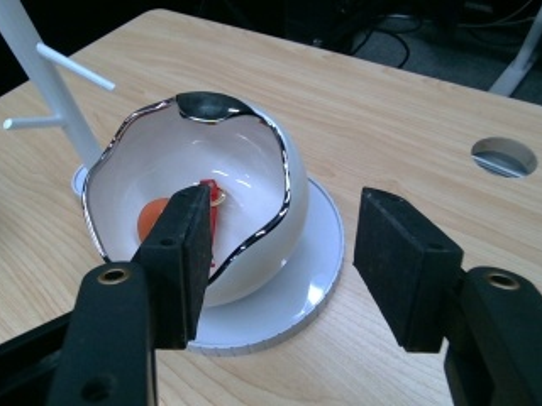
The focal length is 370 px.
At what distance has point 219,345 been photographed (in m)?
0.23

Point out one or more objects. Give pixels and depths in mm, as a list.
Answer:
- bowl [193,159]: 270 mm

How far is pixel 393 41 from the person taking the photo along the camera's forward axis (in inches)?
63.80

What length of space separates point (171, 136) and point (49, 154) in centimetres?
20.6

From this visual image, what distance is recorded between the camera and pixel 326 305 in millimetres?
251

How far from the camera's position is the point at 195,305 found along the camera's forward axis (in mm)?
82

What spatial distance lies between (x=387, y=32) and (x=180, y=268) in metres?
1.83

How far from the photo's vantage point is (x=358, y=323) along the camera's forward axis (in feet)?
0.79

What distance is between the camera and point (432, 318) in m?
0.08

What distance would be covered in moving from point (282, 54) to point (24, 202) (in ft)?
1.08

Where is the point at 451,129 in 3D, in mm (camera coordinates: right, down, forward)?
(167, -68, 347)

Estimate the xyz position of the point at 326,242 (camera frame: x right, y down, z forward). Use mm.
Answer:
(39, 28, 265)

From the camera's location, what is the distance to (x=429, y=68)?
4.840ft

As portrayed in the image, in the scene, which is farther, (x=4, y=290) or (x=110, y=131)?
(x=110, y=131)

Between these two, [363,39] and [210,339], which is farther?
[363,39]

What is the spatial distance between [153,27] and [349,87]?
325mm

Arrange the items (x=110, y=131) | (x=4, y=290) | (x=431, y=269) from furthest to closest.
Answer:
(x=110, y=131)
(x=4, y=290)
(x=431, y=269)

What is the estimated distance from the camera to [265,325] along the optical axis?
231mm
